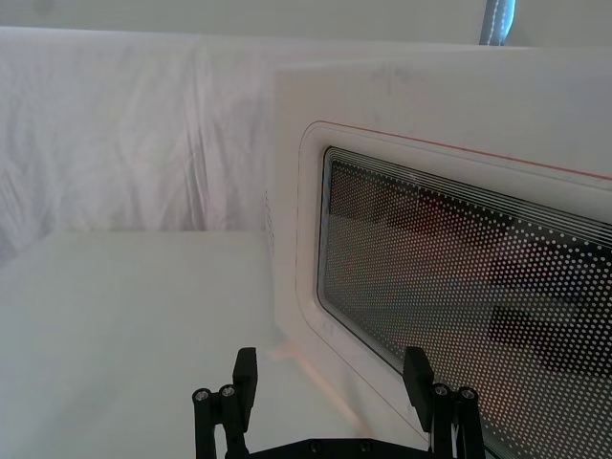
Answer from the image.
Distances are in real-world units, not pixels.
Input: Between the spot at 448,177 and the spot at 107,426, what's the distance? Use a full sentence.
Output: From the spot at 448,177 to the spot at 107,426 it is 29.7cm.
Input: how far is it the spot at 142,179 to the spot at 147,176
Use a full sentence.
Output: From the spot at 142,179 to the spot at 147,176 it is 1.1cm.
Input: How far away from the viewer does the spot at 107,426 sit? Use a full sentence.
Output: The distance from the camera to the spot at 107,426 is 28.2cm.
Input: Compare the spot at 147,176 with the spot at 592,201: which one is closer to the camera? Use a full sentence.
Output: Comparing the spot at 147,176 with the spot at 592,201, the nearer to the camera is the spot at 592,201.
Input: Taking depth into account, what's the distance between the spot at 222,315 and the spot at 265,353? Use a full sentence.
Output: A string stretched from the spot at 222,315 to the spot at 265,353 would measure 7.8cm.
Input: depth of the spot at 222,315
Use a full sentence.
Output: Looking through the camera, the spot at 222,315 is about 41.4cm away.
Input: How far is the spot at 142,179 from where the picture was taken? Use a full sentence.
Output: The picture puts the spot at 142,179 at a depth of 64.4cm.
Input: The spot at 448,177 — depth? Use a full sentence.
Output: The scene depth at the spot at 448,177 is 17.8cm.
